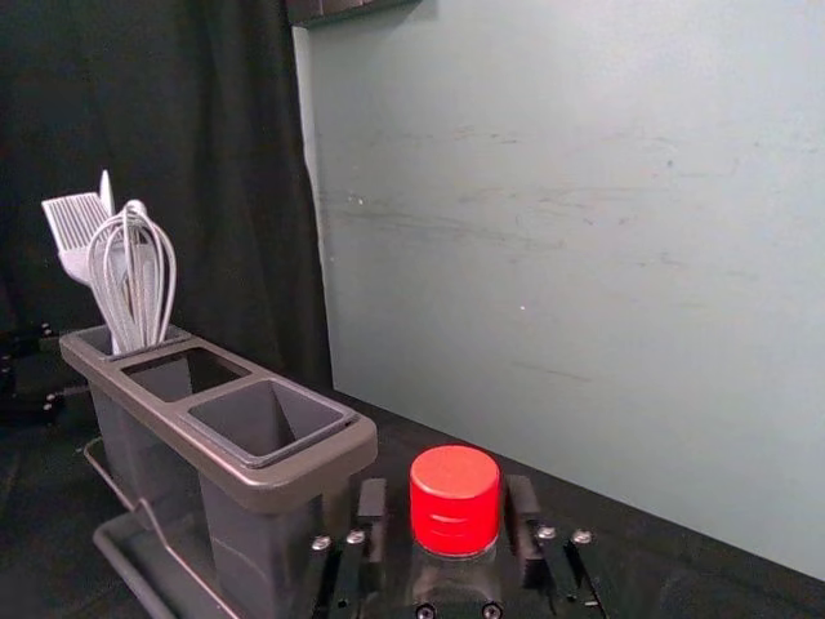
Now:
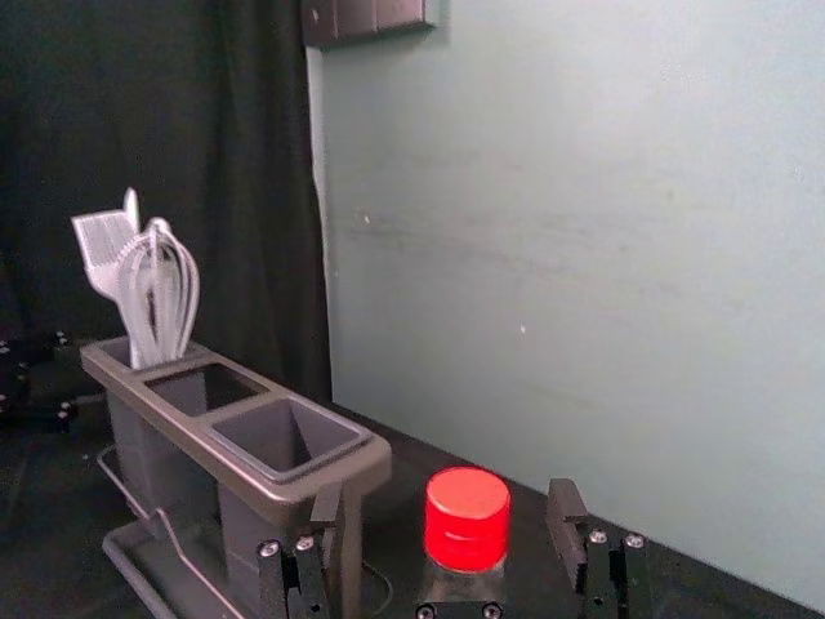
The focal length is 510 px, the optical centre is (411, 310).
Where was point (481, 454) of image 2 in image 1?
[482, 436]
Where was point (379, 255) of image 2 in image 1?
[374, 238]
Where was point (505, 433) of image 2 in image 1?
[508, 414]
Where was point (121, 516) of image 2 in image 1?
[112, 509]
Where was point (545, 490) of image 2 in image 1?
[550, 470]
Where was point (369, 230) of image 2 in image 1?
[363, 212]
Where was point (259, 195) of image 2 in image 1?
[250, 180]
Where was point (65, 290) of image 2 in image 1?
[56, 284]
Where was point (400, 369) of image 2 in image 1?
[399, 353]
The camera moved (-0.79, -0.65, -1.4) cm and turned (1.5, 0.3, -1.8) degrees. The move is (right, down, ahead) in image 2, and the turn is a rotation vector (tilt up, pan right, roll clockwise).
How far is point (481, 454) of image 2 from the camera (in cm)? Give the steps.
Same point in image 1: (482, 436)
Lens distortion: small
Without the rotation = (482, 436) rotated by (-1.5, -0.3, 1.8) degrees = (476, 452)
Parallax in x = 476 - 481 = -5 px, too small to triangulate
Depth by eye: about 88.0 cm
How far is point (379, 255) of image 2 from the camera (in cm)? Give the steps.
Same point in image 1: (374, 238)
Lens distortion: small
Without the rotation = (374, 238) rotated by (-1.5, -0.3, 1.8) degrees = (374, 250)
Parallax in x = 374 - 379 = -5 px, too small to triangulate
Depth by eye: about 92.4 cm
